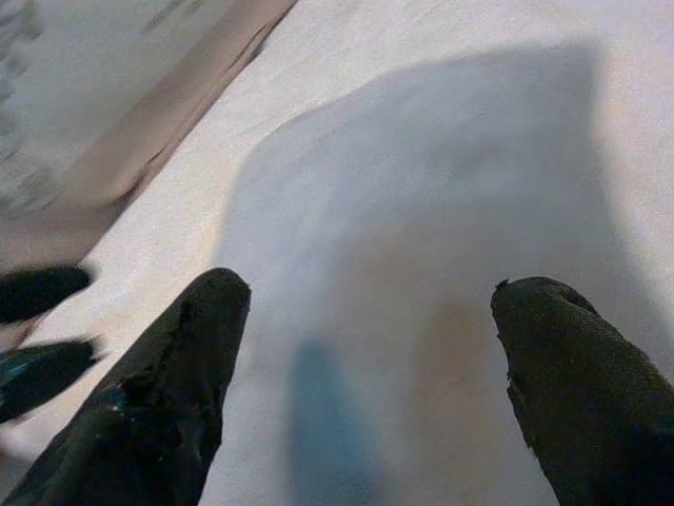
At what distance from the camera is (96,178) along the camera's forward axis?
0.571 meters

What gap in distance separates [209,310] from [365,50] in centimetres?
51.7

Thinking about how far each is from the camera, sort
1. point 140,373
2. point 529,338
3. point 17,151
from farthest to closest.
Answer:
point 17,151
point 529,338
point 140,373

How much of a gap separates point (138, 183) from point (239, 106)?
0.170m

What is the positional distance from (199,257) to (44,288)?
18.8 centimetres

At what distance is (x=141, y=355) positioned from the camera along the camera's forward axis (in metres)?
0.068

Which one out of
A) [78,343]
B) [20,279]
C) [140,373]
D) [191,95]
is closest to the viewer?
[140,373]

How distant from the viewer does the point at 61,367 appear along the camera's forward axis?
181 mm

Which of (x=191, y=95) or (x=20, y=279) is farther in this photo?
(x=191, y=95)

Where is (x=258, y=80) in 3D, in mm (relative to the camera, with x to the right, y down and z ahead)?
(-107, -240, 601)

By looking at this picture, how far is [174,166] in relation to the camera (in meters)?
0.560

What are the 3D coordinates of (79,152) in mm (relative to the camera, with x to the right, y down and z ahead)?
(-331, -129, 557)

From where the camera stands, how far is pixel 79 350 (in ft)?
0.608

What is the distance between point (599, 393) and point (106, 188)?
2.073 ft

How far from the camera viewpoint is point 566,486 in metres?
0.071

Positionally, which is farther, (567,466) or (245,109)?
(245,109)

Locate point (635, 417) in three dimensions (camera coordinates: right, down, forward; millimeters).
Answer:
(43, 24, 61)

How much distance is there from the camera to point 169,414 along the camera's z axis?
6.3 cm

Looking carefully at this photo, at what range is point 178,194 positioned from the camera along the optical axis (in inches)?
20.28

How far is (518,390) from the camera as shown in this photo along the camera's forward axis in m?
0.084

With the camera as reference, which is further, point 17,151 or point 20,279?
point 17,151

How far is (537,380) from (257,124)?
0.503 metres

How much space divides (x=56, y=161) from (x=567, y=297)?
612 mm
